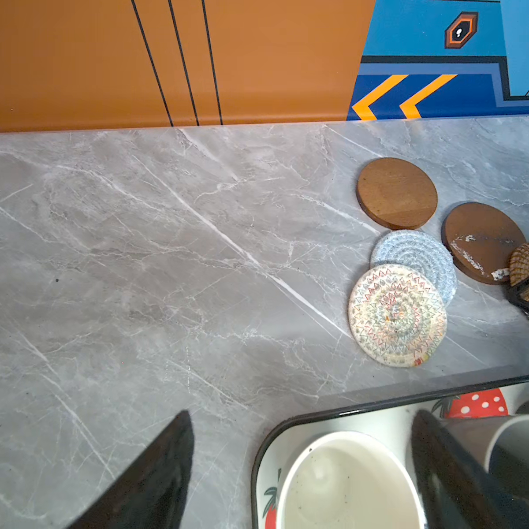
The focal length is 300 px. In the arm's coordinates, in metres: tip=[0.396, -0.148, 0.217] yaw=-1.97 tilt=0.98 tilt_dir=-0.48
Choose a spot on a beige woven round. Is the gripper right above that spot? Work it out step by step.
Beige woven round: at (395, 313)
Going straight down, the gripper lands at: (276, 436)
Gap right in the picture ~ 0.125 m
Gap up in the picture ~ 0.107 m
Picture right, in the arm's axes = (cos(yaw), sin(yaw)) = (cos(-1.97), sin(-1.97)) = (-0.389, -0.921)
Picture up, in the arm's axes = (-sin(yaw), cos(yaw)) = (0.921, -0.389)
Move = gap right * picture right + gap up * picture up = 0.125 * (-0.389, -0.921) + 0.107 * (0.921, -0.389) = (0.050, -0.157) m
New position = tip + move = (0.396, -0.148) + (0.050, -0.157) = (0.446, -0.305) m
Length of the move = sqrt(0.050**2 + (-0.157)**2) = 0.165 m
Lined up (within 0.02 m)? 0.165 >= 0.02, so no
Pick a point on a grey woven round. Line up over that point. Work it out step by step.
Grey woven round: at (408, 249)
Going straight down, the gripper lands at: (276, 436)
Gap right in the picture ~ 0.157 m
Gap up in the picture ~ 0.187 m
Picture right, in the arm's axes = (cos(yaw), sin(yaw)) = (cos(-1.97), sin(-1.97)) = (-0.389, -0.921)
Picture up, in the arm's axes = (-sin(yaw), cos(yaw)) = (0.921, -0.389)
Move = gap right * picture right + gap up * picture up = 0.157 * (-0.389, -0.921) + 0.187 * (0.921, -0.389) = (0.111, -0.217) m
New position = tip + move = (0.396, -0.148) + (0.111, -0.217) = (0.507, -0.365) m
Length of the move = sqrt(0.111**2 + (-0.217)**2) = 0.244 m
Lined up before moving (within 0.02 m)? 0.244 >= 0.02, so no
